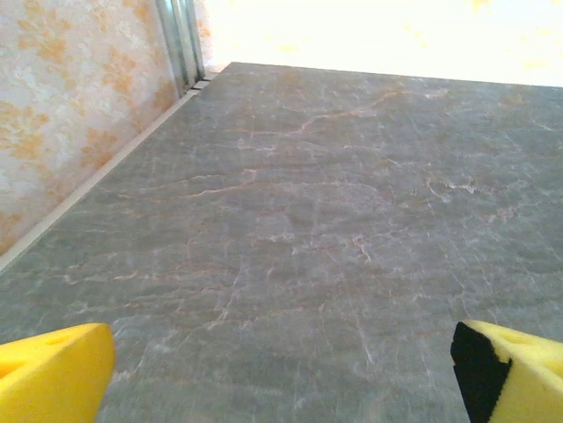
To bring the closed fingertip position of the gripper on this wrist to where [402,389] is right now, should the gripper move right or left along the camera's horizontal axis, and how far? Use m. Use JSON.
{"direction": "right", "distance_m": 0.059}

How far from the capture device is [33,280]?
0.725 feet

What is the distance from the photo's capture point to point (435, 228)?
23.9 cm

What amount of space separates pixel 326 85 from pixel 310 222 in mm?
237

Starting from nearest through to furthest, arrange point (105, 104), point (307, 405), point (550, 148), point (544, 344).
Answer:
point (544, 344), point (307, 405), point (550, 148), point (105, 104)

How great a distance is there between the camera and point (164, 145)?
0.333 meters

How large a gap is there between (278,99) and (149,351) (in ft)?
0.990

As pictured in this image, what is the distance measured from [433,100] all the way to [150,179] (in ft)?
1.007

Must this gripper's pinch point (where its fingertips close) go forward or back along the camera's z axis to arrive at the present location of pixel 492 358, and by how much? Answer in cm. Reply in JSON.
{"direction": "back", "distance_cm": 1.7}

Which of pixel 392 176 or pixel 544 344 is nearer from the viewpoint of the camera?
pixel 544 344

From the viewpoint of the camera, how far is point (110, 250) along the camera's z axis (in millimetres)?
237

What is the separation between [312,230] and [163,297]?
107 millimetres

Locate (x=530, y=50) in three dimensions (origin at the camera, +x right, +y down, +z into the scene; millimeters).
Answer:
(278, -177, 377)

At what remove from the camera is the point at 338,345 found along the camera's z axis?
18.1 centimetres

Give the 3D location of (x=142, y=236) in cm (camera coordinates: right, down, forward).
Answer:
(-9.6, 1.7, 24.5)

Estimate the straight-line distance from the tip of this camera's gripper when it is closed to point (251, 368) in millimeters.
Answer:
93

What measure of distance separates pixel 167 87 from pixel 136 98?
2.61 inches

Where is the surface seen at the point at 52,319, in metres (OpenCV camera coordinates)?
(-0.131, 0.062, 0.200)

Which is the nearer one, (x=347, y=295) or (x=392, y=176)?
(x=347, y=295)

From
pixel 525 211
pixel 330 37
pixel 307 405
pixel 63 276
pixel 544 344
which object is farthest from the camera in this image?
pixel 330 37

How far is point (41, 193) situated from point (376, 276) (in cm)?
31.5

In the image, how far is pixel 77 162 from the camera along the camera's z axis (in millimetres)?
362

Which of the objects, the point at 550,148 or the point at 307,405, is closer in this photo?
the point at 307,405

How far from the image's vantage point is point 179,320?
0.195 metres

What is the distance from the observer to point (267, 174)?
0.293m

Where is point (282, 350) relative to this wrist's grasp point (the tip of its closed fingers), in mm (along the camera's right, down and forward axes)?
(2, 37, 87)

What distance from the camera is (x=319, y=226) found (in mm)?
244
